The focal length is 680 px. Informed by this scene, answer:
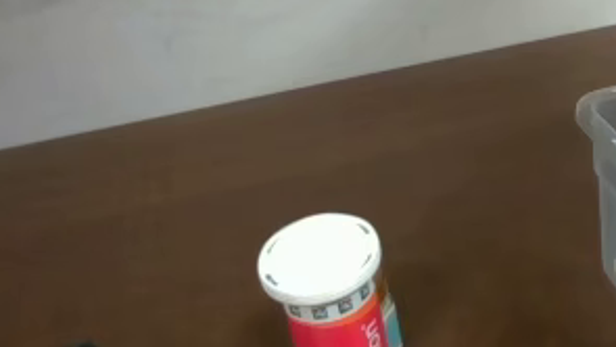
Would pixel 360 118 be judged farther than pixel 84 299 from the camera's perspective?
Yes

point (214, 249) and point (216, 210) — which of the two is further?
point (216, 210)

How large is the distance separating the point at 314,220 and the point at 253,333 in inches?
7.51

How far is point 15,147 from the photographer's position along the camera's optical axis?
65.2cm

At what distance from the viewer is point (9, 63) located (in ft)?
2.02

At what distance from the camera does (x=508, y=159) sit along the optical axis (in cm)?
46.2

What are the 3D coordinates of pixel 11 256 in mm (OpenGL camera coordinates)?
(-190, -53, -495)

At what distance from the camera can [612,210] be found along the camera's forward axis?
306 mm

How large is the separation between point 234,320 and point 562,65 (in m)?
0.36

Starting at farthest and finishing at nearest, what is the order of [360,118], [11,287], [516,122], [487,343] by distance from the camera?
1. [360,118]
2. [516,122]
3. [11,287]
4. [487,343]

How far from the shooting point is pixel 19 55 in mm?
612

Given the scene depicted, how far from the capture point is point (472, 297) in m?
0.36

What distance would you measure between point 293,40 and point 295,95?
49 millimetres

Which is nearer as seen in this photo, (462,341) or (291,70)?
(462,341)

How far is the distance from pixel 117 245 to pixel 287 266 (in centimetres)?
31.3

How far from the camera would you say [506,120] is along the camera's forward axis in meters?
0.51

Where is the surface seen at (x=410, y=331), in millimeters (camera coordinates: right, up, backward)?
(53, -81, -349)

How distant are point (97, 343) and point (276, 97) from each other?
0.961ft

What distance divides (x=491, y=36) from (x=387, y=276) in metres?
0.33

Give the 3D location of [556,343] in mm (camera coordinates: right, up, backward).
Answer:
(120, -83, -317)

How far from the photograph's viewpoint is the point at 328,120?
1.872ft

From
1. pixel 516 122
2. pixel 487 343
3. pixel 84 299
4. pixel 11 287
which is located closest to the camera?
pixel 487 343

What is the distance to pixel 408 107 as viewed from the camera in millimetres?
560
